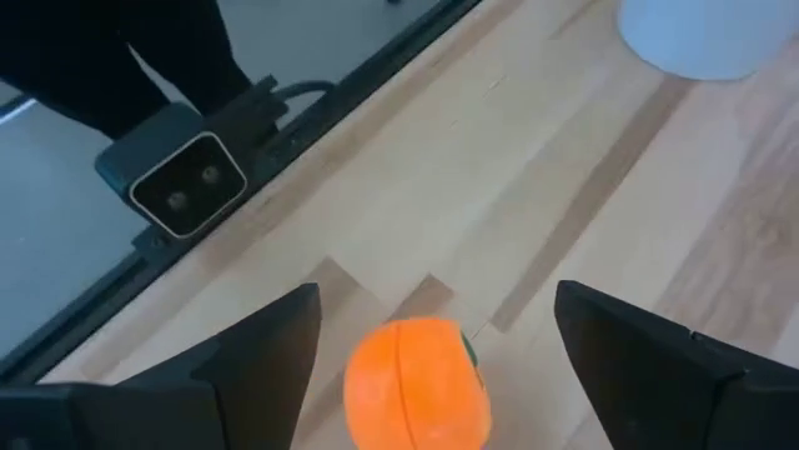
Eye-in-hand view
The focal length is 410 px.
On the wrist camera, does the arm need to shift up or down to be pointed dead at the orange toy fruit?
down
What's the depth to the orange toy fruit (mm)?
129
